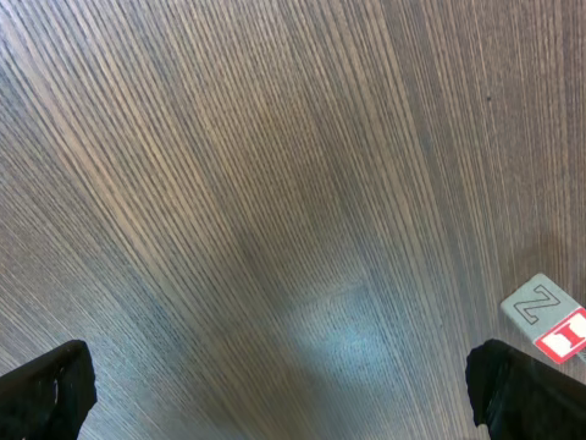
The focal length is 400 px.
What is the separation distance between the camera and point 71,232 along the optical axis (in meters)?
0.173

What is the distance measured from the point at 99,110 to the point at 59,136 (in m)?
0.020

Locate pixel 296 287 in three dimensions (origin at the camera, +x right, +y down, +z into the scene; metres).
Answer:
(0.001, 0.035, 0.203)

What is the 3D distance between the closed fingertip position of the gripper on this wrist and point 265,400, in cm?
16.3

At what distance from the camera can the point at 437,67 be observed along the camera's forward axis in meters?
0.161

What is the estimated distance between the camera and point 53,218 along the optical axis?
16.9cm

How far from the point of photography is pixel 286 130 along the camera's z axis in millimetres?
165

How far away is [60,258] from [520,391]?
0.182 m

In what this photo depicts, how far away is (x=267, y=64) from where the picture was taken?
0.152m

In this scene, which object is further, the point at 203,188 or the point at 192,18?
the point at 203,188

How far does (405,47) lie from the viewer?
155 mm

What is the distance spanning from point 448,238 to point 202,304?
129 millimetres

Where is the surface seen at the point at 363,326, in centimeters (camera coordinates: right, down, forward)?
(3.9, 6.0, 22.2)

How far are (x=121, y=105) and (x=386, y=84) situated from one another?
0.345 feet

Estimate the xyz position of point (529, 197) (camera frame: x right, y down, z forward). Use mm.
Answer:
(117, -11, 196)

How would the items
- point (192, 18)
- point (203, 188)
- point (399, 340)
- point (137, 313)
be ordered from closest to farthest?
1. point (192, 18)
2. point (203, 188)
3. point (137, 313)
4. point (399, 340)

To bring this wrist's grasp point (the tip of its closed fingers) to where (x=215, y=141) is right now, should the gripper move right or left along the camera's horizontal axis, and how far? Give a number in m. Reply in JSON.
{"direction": "left", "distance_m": 0.030}

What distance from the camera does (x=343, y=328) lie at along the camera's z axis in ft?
0.722

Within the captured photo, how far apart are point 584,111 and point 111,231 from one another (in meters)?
0.218

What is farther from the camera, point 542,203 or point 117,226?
point 542,203

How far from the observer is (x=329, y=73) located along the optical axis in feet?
0.513

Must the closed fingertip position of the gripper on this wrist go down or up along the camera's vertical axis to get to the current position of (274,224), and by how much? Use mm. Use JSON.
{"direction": "up", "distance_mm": 32}

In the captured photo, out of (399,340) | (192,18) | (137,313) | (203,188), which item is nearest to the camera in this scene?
(192,18)

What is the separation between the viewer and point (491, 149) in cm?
18.1

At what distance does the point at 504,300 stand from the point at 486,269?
1.12 inches

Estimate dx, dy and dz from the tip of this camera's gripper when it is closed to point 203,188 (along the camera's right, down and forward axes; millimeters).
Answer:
(-37, -47, 77)

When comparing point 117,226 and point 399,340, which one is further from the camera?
point 399,340
